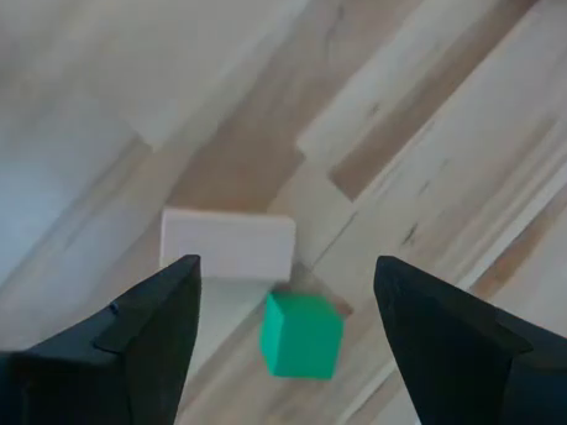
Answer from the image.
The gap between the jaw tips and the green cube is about 0.080 m.
